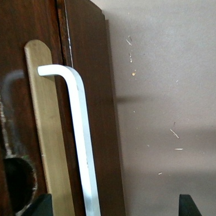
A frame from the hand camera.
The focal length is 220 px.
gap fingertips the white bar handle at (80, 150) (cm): 5
